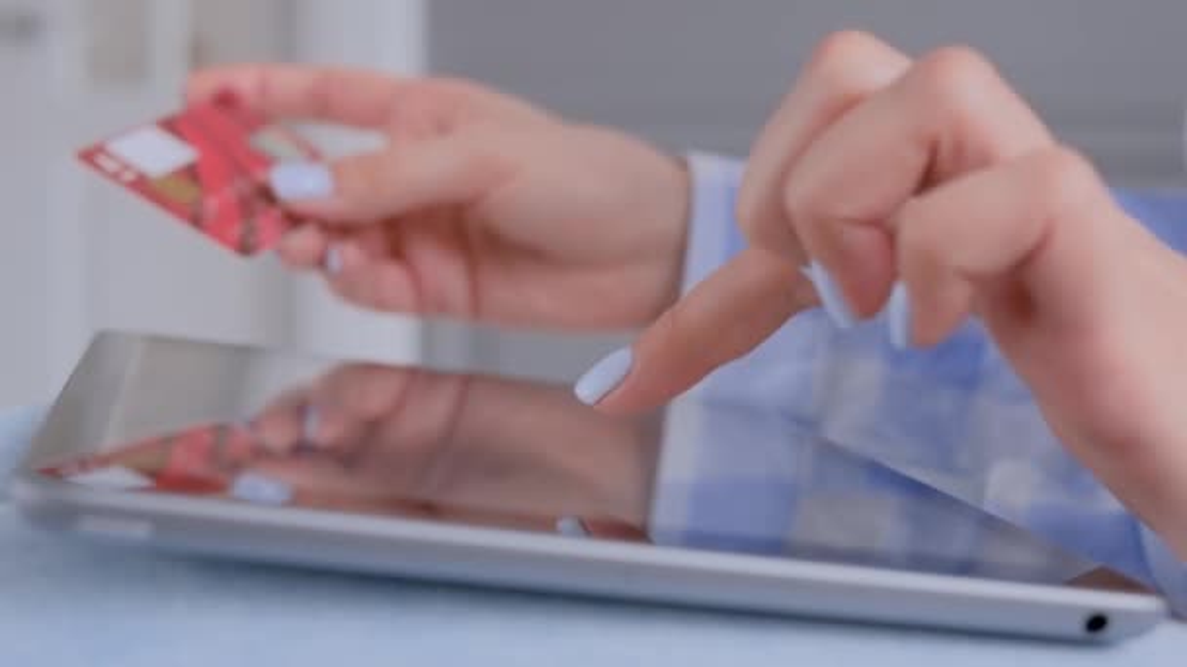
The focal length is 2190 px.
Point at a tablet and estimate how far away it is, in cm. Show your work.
Position in the image: (530, 498)
Endpoints: (45, 428), (1162, 607)
Apparent size = sqrt((1162 - 45)^2 + (607 - 428)^2) = 1131 px
Actual size ≈ 23.5 cm
Depth = focal length * actual size / apparent size = 2190 * 23.5 / 1131 = 45.5 cm
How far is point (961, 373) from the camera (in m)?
0.63
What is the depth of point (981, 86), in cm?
44.4
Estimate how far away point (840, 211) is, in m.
0.44
